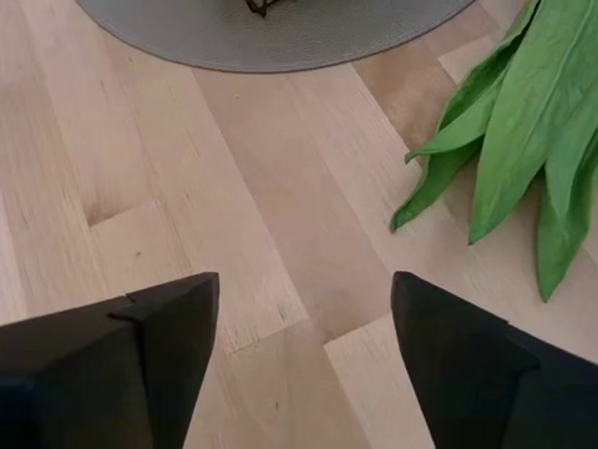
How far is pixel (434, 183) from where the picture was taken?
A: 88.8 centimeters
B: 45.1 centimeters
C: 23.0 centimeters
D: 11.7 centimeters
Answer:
C
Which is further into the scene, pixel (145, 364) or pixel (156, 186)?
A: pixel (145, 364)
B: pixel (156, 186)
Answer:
B
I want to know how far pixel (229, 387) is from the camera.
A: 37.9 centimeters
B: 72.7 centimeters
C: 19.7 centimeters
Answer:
C
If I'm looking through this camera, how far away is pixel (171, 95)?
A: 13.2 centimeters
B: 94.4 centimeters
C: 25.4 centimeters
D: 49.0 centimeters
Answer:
C
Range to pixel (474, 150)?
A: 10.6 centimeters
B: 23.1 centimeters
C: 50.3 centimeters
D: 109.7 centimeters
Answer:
B
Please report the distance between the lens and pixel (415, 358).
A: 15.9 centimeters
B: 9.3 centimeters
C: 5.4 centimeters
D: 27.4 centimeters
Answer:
B
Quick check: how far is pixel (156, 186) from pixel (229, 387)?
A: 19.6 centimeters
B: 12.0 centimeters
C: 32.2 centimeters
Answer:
B
